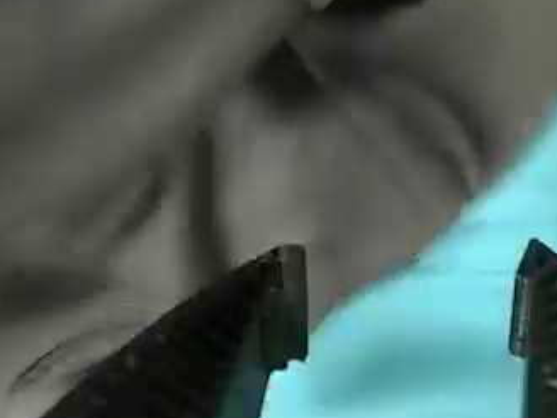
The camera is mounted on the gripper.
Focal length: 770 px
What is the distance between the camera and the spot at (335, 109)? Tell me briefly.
0.153 metres.
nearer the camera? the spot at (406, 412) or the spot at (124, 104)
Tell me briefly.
The spot at (124, 104) is nearer.
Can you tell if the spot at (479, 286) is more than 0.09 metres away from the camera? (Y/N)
Y.
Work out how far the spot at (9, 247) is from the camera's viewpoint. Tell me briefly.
The depth is 0.170 metres.
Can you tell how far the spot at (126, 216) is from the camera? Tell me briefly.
It's 0.166 metres away.
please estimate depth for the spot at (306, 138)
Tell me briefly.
The depth is 0.156 metres.
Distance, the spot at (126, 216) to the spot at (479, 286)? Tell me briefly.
0.077 metres
